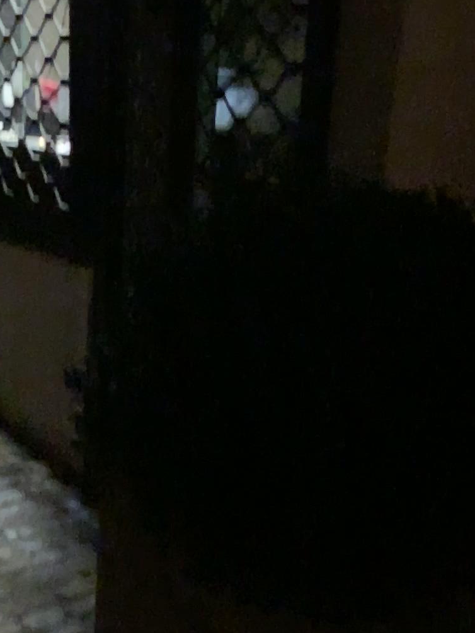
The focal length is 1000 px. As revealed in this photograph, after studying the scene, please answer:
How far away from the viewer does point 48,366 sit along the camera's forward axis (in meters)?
3.14

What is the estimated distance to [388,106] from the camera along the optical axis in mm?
2093

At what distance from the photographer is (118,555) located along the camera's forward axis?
1.67 m

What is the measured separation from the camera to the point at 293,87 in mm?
2220

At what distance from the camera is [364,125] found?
2.14m

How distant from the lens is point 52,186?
3089 millimetres

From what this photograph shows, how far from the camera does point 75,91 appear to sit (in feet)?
9.39
